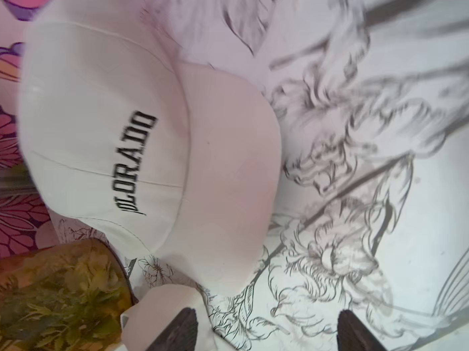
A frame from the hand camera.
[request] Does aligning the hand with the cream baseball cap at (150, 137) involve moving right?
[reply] No
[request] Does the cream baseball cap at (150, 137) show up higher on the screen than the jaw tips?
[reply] Yes
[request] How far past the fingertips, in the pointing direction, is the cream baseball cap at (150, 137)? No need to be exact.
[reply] 10 cm
